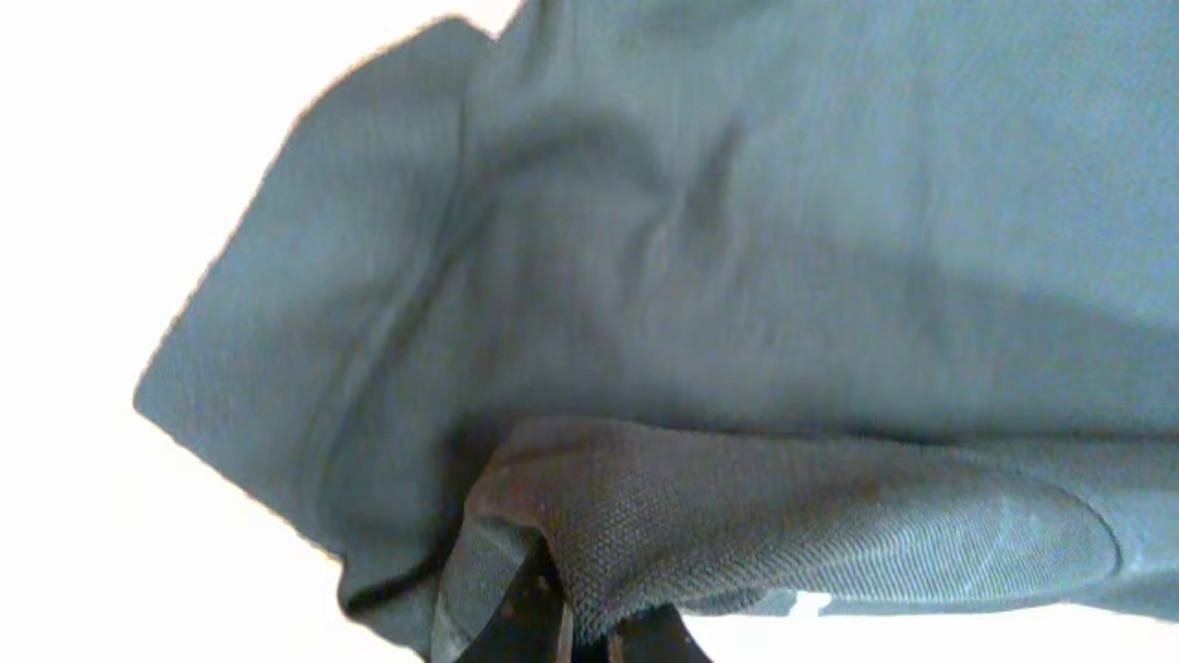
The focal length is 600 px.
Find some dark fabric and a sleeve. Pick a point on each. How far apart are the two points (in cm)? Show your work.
Dark fabric: at (783, 220), depth ≈ 22.4 cm
Sleeve: at (260, 369), depth ≈ 19.3 cm
Gap in the image plane ≈ 18.7 cm
Depth gap = 22.4 − 19.3 = 3.1 cm
Straight-line distance = √(gap in the image plane² + depth gap²) = √(18.7² + 3.1²) = 19.0 cm
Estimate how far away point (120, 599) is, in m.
0.188
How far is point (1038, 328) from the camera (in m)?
0.240
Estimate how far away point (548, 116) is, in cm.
20.4
